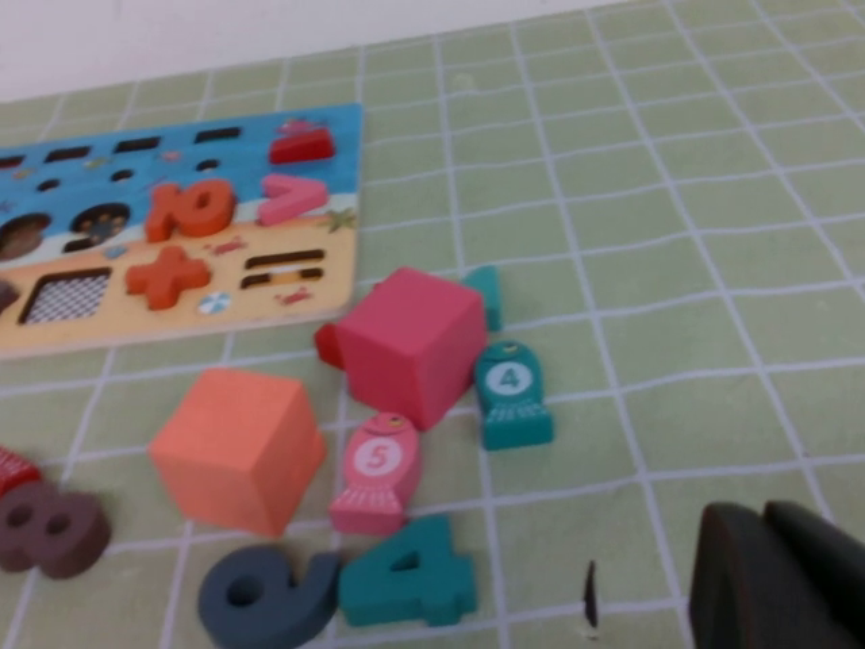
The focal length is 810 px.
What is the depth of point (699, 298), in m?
0.32
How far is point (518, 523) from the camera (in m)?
0.25
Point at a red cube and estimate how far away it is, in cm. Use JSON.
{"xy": [412, 345], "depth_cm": 26.3}
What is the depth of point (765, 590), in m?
0.09
